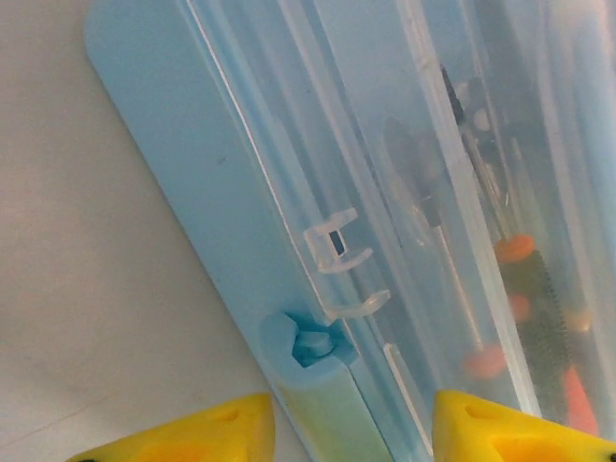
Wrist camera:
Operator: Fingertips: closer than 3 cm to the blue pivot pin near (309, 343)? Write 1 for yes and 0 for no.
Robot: 1
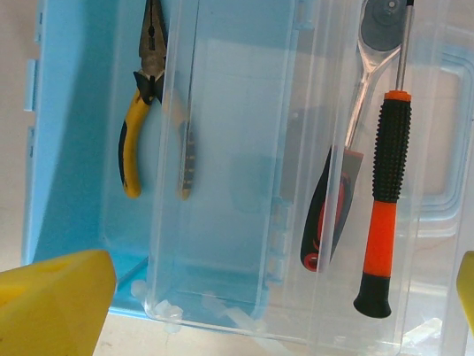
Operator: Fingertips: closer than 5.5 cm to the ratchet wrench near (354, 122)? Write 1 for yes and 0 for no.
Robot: 0
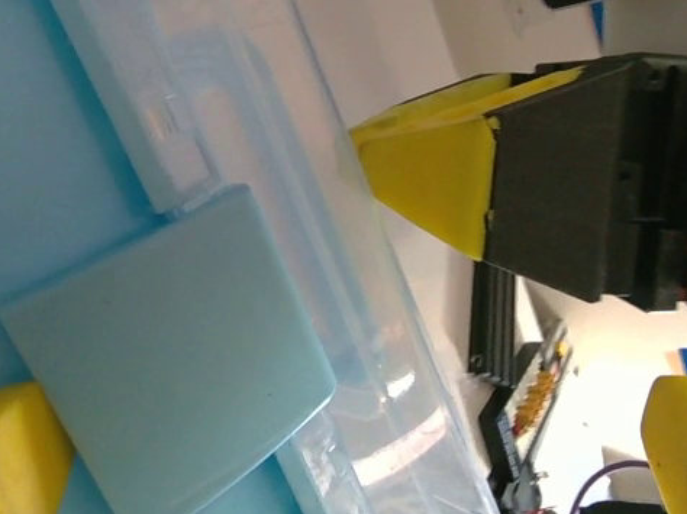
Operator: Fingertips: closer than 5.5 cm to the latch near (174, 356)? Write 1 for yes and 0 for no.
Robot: 1
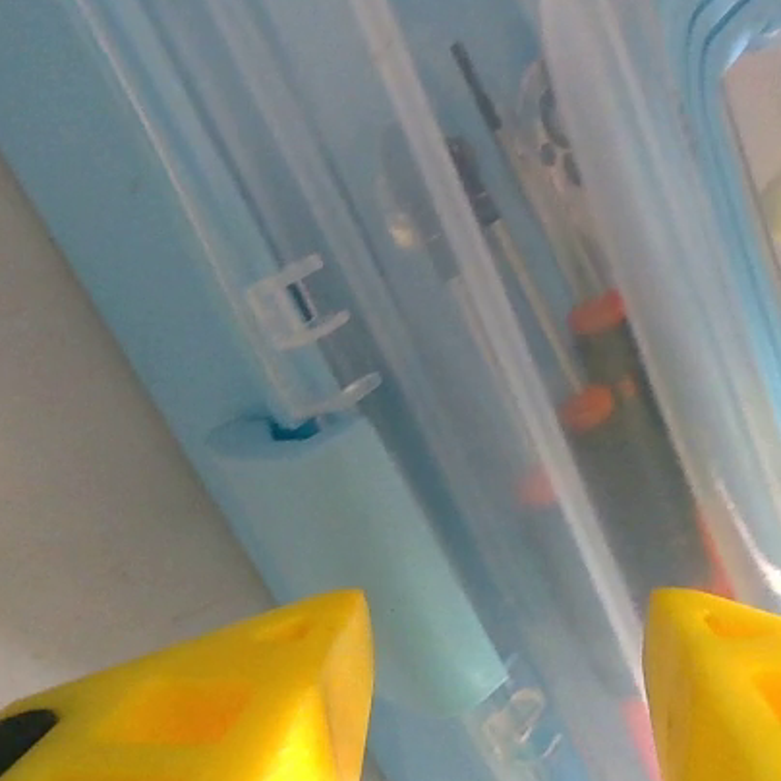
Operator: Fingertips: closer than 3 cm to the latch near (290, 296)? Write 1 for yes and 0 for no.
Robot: 0
